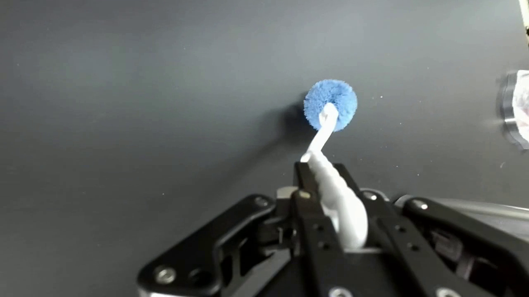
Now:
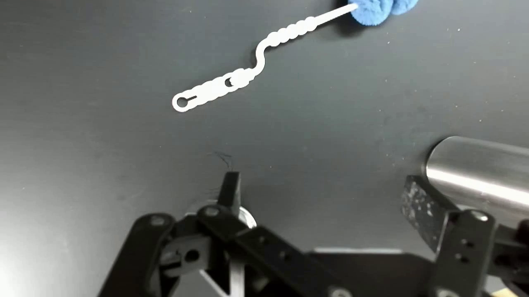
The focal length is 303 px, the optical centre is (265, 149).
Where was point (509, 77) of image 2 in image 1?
[428, 133]
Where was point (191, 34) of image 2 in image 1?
[109, 147]
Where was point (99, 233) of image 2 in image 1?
out of view
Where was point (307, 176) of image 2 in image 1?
hidden
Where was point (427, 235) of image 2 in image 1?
on the gripper
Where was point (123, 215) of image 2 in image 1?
out of view
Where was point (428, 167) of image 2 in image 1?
hidden
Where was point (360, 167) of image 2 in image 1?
hidden
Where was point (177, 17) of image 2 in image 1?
[87, 131]
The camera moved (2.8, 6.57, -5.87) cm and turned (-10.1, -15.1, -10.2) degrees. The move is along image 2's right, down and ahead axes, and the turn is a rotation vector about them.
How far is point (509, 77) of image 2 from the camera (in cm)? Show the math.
In image 1: (428, 133)
Lens distortion: small
Corrected for the turn = (428, 133) rotated by (10.1, 15.1, 10.2) degrees = (562, 114)
Parallax in x = 562 - 509 = 53 px
Pixels from centre = 562 - 265 = 297 px
Depth = (focal length * move right - pixels from centre * move ahead) / parallax = (303 * 2.8 - 297 * (-5.87)) / 53 = (848.4 - (-1743.39)) / 53 = 2591.79 / 53 = 48.9 cm
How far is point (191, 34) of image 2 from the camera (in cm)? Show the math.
In image 1: (109, 147)
Lens distortion: small
Corrected for the turn = (109, 147) rotated by (10.1, 15.1, 10.2) degrees = (204, 76)
Parallax in y = 76 - 34 = 42 px
Pixels from centre = 76 - 149 = -73 px
Depth = (focal length * move down - pixels from centre * move ahead) / parallax = (303 * 6.57 - (-73) * (-5.87)) / 42 = (1990.71 - 428.51) / 42 = 1562.2 / 42 = 37.2 cm
